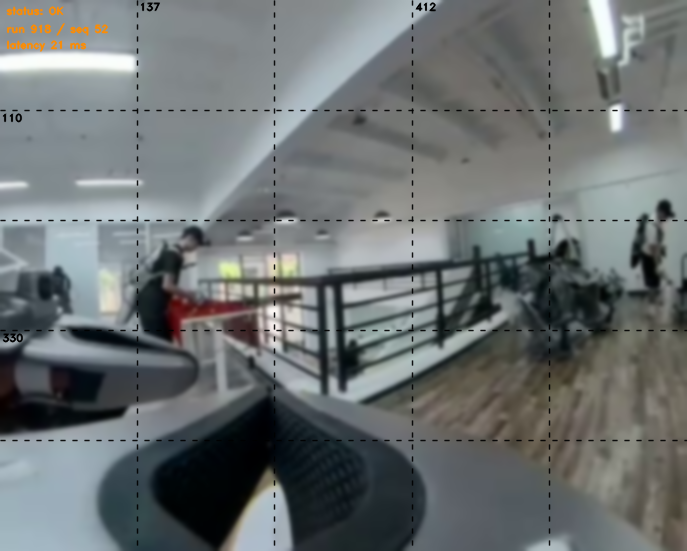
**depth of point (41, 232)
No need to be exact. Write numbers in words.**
Three hundred four centimetres.

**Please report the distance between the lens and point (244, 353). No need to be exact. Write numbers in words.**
Three hundred three centimetres.

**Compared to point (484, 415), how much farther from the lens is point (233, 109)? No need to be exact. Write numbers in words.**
One hundred twenty centimetres.

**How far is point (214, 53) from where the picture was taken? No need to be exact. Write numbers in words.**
Two hundred eighteen centimetres.

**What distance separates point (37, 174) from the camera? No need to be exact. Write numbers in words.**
Two hundred eighty-three centimetres.

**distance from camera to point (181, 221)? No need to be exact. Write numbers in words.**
Four hundred eighty-nine centimetres.

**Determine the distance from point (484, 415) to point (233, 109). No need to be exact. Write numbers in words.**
Four hundred twelve centimetres.

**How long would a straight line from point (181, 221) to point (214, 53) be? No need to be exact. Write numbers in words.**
Three hundred seventy-two centimetres.

